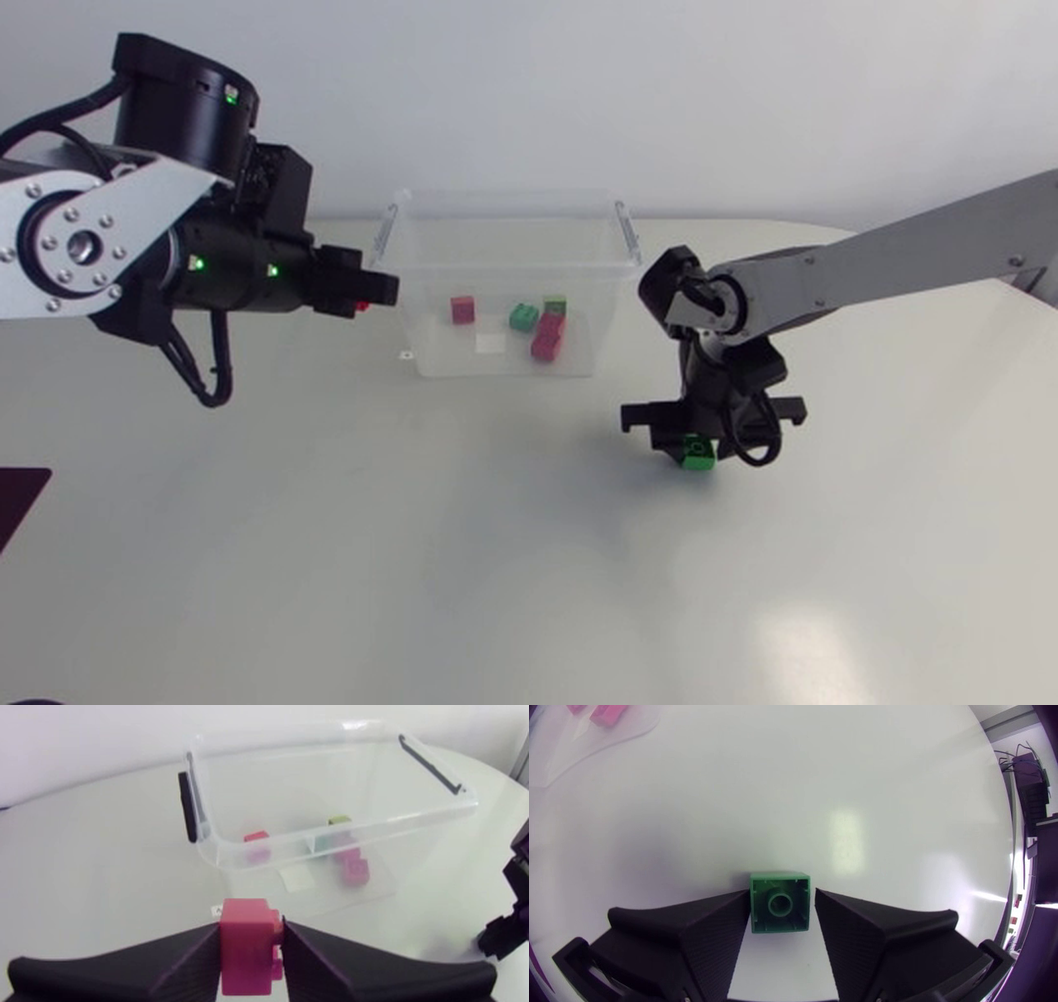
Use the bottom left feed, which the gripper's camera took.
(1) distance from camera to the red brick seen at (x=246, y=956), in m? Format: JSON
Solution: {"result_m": 0.105}
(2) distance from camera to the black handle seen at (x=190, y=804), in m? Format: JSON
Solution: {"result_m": 0.232}
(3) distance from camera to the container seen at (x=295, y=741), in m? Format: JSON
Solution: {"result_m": 0.330}
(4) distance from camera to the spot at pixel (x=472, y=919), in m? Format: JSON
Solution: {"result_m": 0.342}
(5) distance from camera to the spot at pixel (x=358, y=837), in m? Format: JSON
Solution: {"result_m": 0.203}
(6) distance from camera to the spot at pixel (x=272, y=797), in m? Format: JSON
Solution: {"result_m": 0.375}
